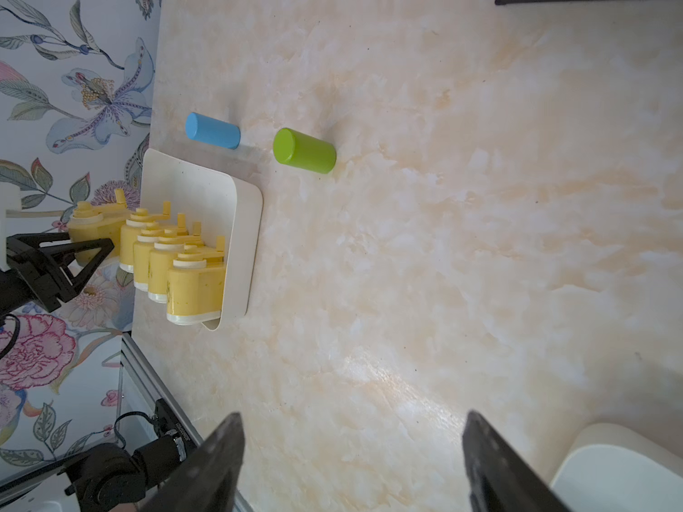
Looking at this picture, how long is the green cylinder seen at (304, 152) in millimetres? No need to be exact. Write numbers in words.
sixty-two millimetres
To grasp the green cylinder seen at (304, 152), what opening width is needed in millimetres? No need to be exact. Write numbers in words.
twenty-nine millimetres
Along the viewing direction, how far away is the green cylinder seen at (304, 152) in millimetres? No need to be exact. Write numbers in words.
two hundred seventy-four millimetres
